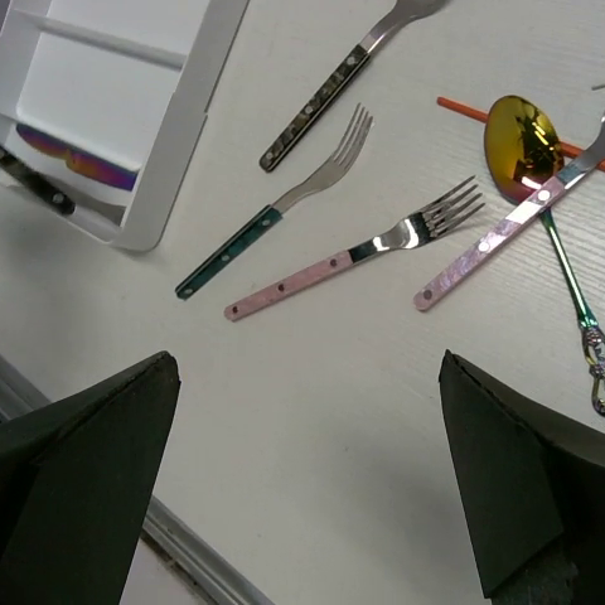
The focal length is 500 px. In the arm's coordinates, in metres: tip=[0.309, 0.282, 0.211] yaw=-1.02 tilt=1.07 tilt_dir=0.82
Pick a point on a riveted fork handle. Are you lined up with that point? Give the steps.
Riveted fork handle: pixel (358, 57)
Going straight down, the gripper lands at: (449, 368)
Error right in the image ~ -0.055 m
Error up in the image ~ 0.222 m
Image right, in the arm's axes = (cos(yaw), sin(yaw)) = (cos(-1.02), sin(-1.02)) = (0.523, -0.852)
Image up, in the arm's axes = (-sin(yaw), cos(yaw)) = (0.852, 0.523)
Move = error right * image right + error up * image up = -0.055 * (0.523, -0.852) + 0.222 * (0.852, 0.523) = (0.160, 0.163) m
Goal = tip + move = (0.309, 0.282) + (0.160, 0.163) = (0.469, 0.445) m
Length of the move = sqrt(0.160**2 + 0.163**2) = 0.228 m
Lined up (within 0.02 m)? 0.228 >= 0.02, so no
